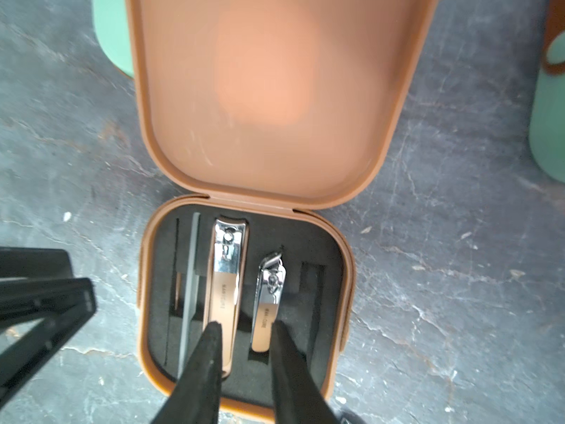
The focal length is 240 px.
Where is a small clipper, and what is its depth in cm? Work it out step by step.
Location: (272, 271)
Endpoints: (258, 352), (276, 252)
Span in the image = sqrt((276 - 258)**2 + (352 - 252)**2) = 102 px
Actual span ~ 5.4 cm
Depth = focal length * actual span / span in the image = 240 * 5.4 / 102 = 12.7 cm
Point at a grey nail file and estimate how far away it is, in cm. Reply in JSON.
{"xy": [192, 280], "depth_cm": 12.9}
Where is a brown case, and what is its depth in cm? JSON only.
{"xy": [272, 84], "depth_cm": 10.0}
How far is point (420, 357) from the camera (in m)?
0.133
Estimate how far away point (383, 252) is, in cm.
13.1
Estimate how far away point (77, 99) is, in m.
0.143
